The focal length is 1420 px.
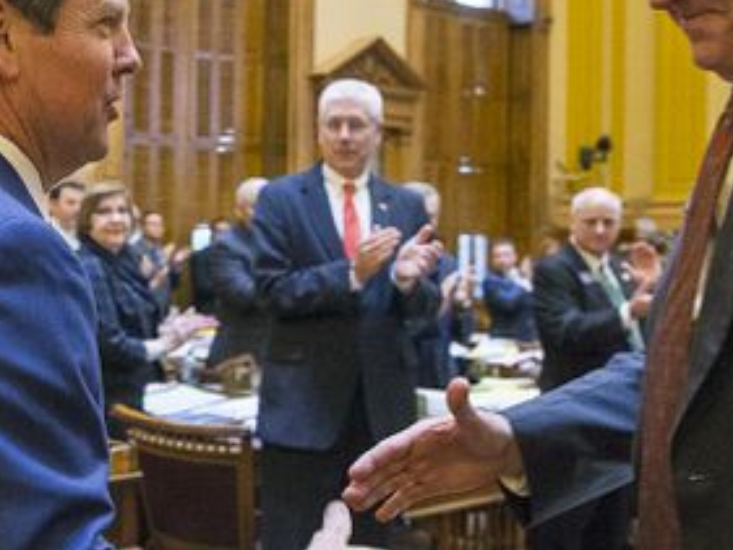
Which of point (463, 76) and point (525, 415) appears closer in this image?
point (525, 415)

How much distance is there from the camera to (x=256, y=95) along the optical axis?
1311cm

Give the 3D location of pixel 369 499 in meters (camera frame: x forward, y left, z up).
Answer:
(1.85, 0.00, -0.29)

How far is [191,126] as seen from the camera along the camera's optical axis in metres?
12.6

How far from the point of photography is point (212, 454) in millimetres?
4126

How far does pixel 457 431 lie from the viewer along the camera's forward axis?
179cm

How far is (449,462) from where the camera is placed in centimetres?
183

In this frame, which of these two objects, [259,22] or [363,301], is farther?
[259,22]

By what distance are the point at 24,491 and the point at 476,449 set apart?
0.69 m

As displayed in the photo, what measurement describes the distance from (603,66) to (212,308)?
27.3ft

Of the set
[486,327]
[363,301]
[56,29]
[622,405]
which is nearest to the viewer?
[56,29]

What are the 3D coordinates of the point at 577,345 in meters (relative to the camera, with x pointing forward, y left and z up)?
(5.32, -0.78, -0.26)

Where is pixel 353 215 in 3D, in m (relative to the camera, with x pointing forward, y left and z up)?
(4.50, 0.04, 0.19)

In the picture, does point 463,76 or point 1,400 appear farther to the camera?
point 463,76

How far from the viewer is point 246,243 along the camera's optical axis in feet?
16.2

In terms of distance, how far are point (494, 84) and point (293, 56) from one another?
126 inches

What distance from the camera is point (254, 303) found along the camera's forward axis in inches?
175

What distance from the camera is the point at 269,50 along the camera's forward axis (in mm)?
13149

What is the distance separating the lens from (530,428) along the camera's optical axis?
1819mm

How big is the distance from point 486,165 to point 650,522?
549 inches

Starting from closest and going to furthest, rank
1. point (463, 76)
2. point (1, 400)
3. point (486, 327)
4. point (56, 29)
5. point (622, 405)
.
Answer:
1. point (1, 400)
2. point (56, 29)
3. point (622, 405)
4. point (486, 327)
5. point (463, 76)

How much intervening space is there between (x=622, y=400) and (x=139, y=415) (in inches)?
107

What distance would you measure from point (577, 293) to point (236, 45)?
316 inches
